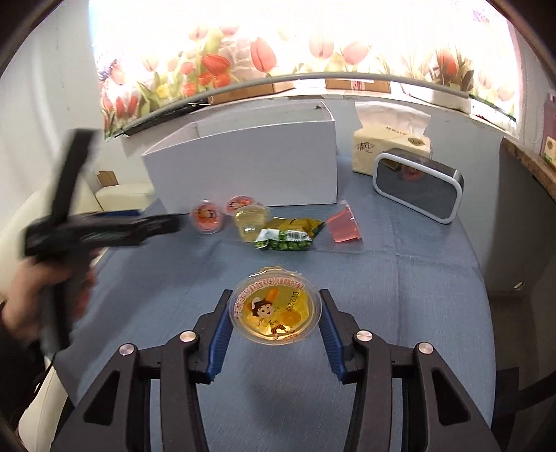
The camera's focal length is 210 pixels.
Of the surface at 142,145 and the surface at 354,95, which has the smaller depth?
The surface at 354,95 is the nearer one.
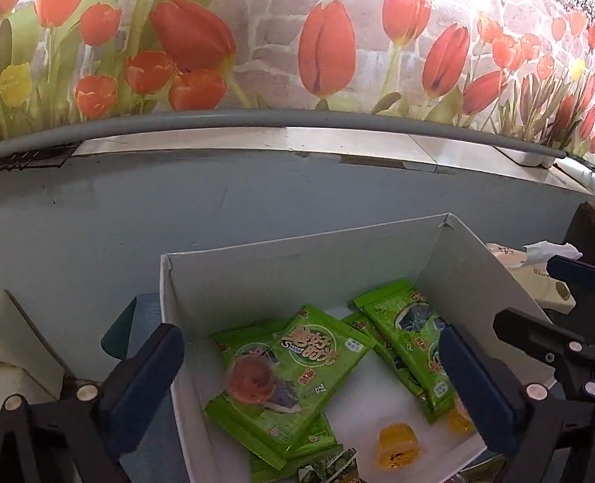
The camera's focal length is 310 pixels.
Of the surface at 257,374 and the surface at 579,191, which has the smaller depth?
The surface at 257,374 is the nearer one.
